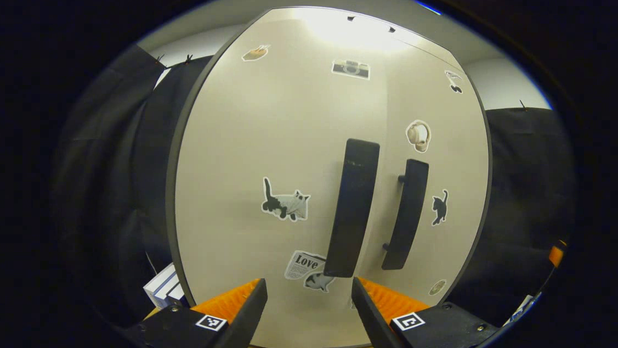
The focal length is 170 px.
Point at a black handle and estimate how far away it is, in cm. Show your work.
Pixel: (345, 259)
Endpoints: (336, 206), (369, 212)
Size in pixels = √((369 − 336)² + (212 − 206)²) = 34 px
True size ≈ 3.0 cm
Distance from the camera = focal length × true size ÷ size in pixels = 170 × 3.0 ÷ 34 = 15.0 cm
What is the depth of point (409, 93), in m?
0.171
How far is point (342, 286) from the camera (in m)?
0.209
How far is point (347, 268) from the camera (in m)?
0.160
